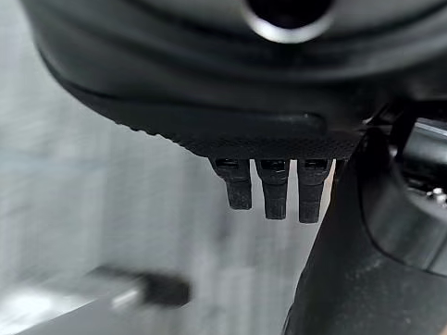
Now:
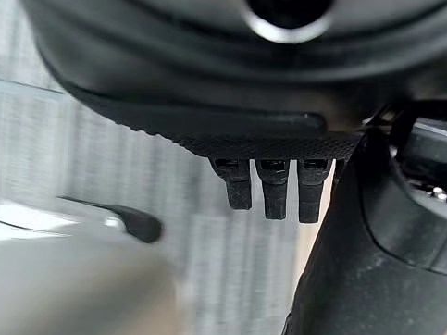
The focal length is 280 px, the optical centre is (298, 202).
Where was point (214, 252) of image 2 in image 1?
[242, 306]
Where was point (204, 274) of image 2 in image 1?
[233, 329]
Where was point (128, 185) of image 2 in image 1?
[159, 248]
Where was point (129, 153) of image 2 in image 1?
[159, 216]
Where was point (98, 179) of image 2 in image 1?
[131, 245]
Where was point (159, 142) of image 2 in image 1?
[188, 203]
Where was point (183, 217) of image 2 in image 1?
[212, 274]
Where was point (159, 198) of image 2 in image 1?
[189, 258]
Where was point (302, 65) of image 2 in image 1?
on the gripper
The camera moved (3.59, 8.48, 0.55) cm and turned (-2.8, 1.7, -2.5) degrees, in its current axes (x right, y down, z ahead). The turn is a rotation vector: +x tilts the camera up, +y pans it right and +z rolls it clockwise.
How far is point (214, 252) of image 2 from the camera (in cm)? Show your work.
Same point in image 1: (242, 306)
Lens distortion: small
With the camera's turn undone = (242, 306) rotated by (2.8, -1.7, 2.5) degrees = (230, 289)
Parallax in y = 289 - 252 = 37 px
Pixels from centre = 289 - 202 = 87 px
Depth = (focal length · move down - pixels from centre · move ahead) / parallax = (280 · 8.48 - 87 · 0.55) / 37 = (2374.4 - 47.85) / 37 = 2326.55 / 37 = 62.9 cm
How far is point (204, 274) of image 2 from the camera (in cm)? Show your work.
Same point in image 1: (233, 329)
Lens distortion: small
With the camera's turn undone = (233, 329) rotated by (2.8, -1.7, 2.5) degrees = (220, 311)
Parallax in y = 311 - 274 = 37 px
Pixels from centre = 311 - 202 = 109 px
Depth = (focal length · move down - pixels from centre · move ahead) / parallax = (280 · 8.48 - 109 · 0.55) / 37 = (2374.4 - 59.95) / 37 = 2314.45 / 37 = 62.6 cm
